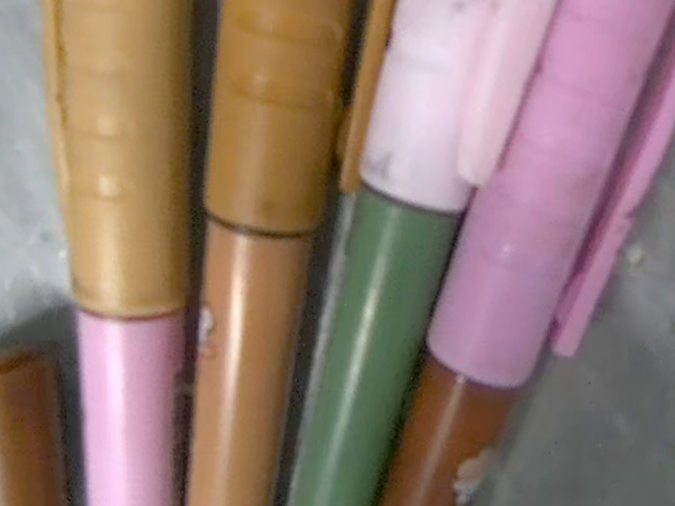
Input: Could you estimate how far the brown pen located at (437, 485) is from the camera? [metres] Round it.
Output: 0.08 m
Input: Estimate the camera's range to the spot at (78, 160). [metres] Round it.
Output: 0.08 m
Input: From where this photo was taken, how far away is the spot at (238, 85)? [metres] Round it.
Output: 0.08 m
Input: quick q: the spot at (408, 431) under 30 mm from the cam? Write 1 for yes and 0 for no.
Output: 0
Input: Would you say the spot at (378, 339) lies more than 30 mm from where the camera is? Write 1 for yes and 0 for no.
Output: 1
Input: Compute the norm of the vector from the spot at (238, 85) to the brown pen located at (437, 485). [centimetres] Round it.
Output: 5 cm
